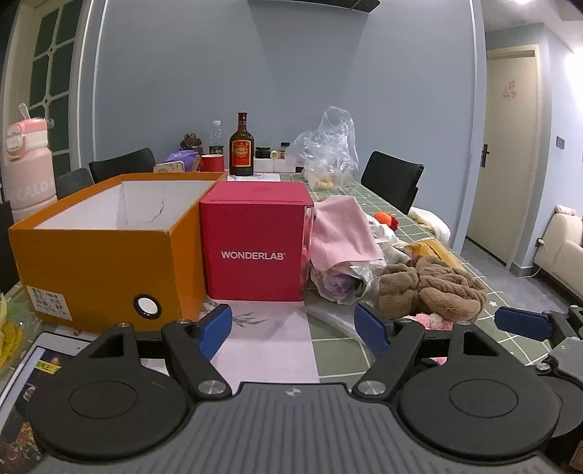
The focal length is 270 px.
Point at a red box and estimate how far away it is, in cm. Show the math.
Pixel: (254, 240)
Opposite edges: (202, 241), (308, 241)
Apparent span = 308 - 202 = 106 px
True span ~ 12.8 cm
Depth = focal length * true span / apparent span = 270 * 12.8 / 106 = 32.6 cm
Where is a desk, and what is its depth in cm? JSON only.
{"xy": [335, 350], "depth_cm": 27.6}
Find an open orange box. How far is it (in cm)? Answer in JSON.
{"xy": [102, 263], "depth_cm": 21.0}
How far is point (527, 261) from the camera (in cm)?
185.8
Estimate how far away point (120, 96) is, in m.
0.928
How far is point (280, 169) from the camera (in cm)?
112.2
